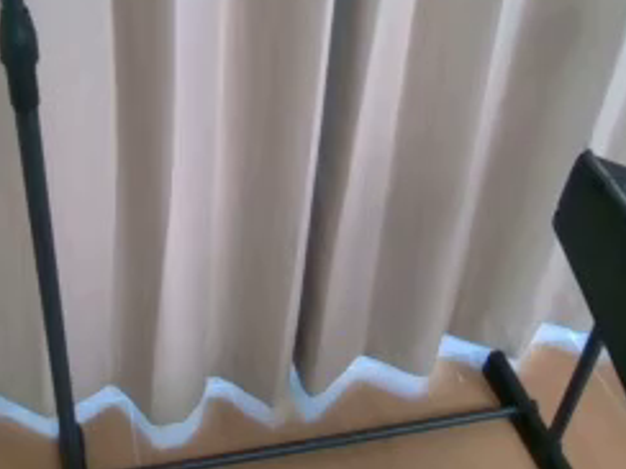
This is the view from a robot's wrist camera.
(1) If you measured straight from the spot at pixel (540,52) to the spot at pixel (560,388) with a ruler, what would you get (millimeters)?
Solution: 661 mm
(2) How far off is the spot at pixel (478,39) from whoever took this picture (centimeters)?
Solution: 109.7 cm
